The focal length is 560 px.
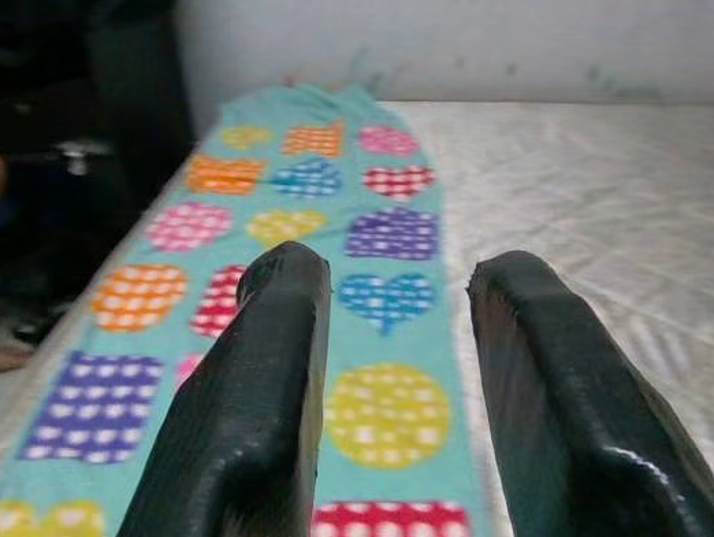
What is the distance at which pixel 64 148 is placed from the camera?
42.84 inches

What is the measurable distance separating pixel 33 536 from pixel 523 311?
1.782ft

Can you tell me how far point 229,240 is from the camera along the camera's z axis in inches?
32.40

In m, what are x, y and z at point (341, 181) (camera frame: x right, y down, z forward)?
(-0.028, -0.149, 0.953)

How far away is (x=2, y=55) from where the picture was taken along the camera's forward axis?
3.174 ft

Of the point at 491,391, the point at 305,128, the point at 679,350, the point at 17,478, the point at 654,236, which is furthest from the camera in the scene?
the point at 305,128

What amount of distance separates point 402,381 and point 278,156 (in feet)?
1.88

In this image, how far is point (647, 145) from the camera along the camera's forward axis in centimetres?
104.9

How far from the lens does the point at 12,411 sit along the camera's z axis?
58.4 centimetres

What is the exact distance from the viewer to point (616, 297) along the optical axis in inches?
27.54

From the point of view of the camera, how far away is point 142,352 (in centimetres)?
64.5

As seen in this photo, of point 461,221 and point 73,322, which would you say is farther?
point 461,221

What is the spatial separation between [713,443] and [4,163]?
3.709ft

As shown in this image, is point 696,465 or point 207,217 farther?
point 207,217

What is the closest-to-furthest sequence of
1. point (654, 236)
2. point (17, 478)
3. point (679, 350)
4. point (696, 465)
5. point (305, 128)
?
point (696, 465) → point (17, 478) → point (679, 350) → point (654, 236) → point (305, 128)

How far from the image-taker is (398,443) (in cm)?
53.7

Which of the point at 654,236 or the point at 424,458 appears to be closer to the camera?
the point at 424,458

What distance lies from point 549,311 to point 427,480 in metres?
0.47

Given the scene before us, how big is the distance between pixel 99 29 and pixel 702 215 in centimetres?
103.5

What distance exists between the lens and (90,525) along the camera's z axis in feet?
1.59

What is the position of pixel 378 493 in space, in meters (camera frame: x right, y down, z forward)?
(0.018, 0.197, 0.496)

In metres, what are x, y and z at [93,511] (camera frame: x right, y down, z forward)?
(-0.231, 0.212, 0.494)

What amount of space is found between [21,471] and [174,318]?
227mm
